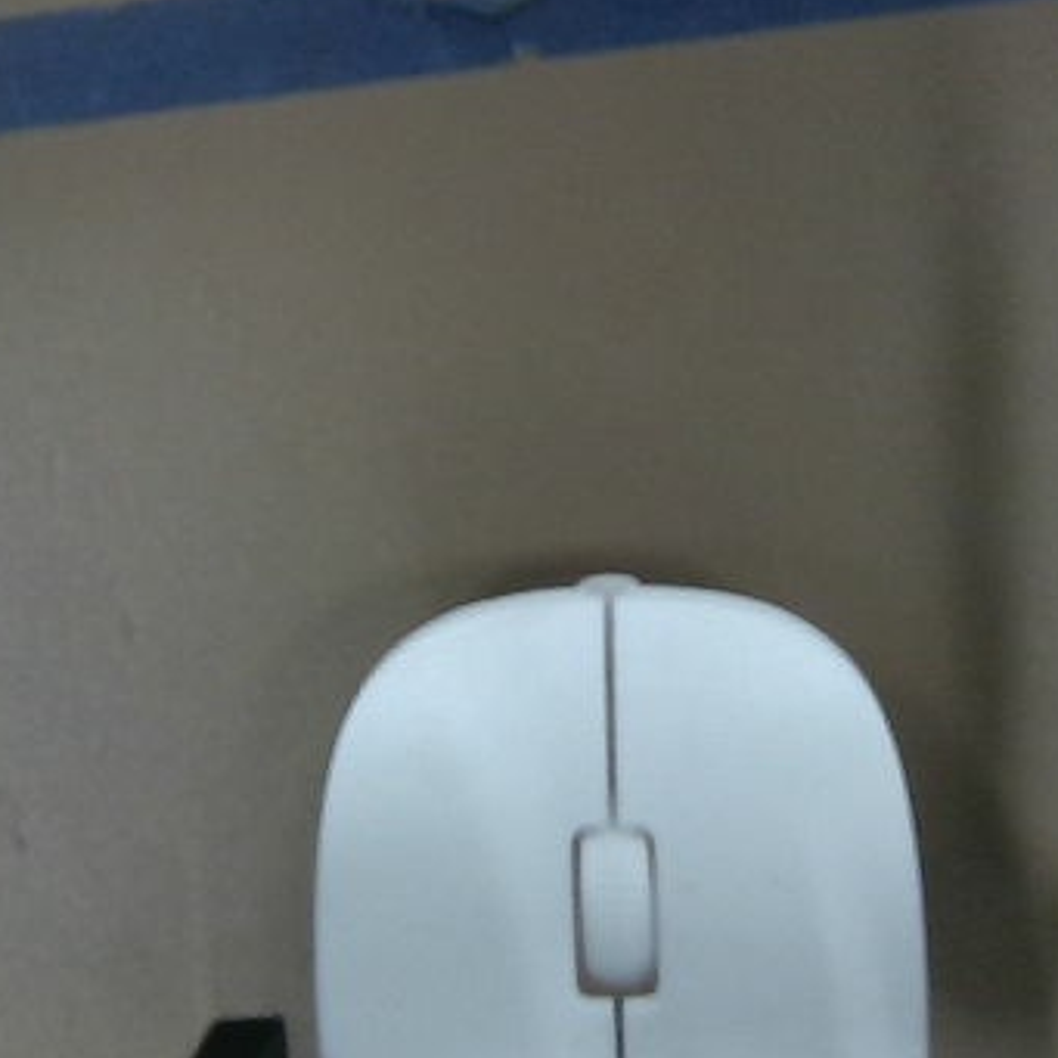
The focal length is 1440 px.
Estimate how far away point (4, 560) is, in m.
0.149
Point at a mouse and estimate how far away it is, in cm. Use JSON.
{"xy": [622, 954], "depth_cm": 13.4}
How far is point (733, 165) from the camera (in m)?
0.136
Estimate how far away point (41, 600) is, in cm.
15.0
